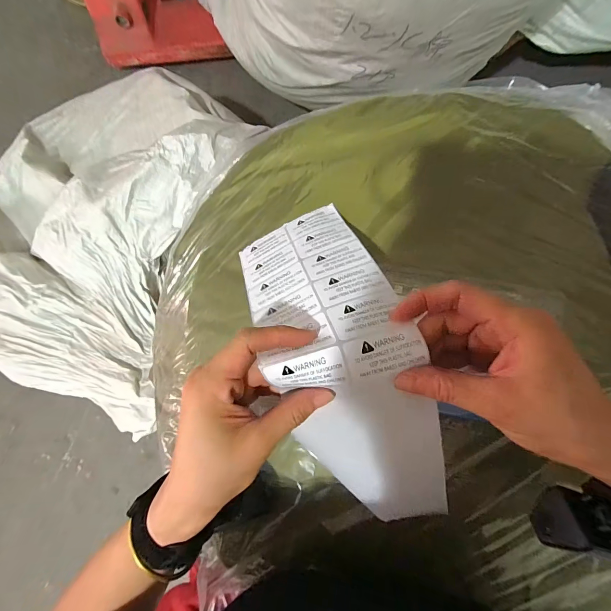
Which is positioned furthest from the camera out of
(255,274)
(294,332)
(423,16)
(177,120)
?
(177,120)

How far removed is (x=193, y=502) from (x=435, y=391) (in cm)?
16.1

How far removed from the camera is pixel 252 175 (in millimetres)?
346

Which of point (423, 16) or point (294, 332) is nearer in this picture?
point (294, 332)

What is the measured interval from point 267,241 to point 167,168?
1.019 feet

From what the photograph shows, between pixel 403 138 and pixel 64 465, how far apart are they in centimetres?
99.6

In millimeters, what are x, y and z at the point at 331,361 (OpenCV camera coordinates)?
(16, 35, 204)

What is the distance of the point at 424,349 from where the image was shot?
8.07 inches

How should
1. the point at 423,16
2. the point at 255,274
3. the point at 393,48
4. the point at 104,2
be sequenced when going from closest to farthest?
the point at 255,274, the point at 423,16, the point at 393,48, the point at 104,2

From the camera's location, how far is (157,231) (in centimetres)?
56.3

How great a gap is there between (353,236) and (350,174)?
0.296ft

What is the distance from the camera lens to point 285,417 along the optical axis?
21.0 cm

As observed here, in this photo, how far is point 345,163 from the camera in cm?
33.4

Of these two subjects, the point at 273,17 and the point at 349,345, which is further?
the point at 273,17

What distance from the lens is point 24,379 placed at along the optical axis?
65.5cm

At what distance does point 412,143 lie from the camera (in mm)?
327

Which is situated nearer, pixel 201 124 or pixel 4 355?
pixel 201 124

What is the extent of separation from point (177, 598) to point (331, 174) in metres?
0.48

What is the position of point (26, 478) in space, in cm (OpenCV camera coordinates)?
(-68.7, 42.7, 80.7)

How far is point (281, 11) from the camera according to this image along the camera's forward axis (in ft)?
1.94

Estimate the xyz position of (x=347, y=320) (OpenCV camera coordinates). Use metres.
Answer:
(0.028, 0.010, 0.217)

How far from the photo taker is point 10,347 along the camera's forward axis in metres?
0.63

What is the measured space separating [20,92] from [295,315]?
1.58 meters
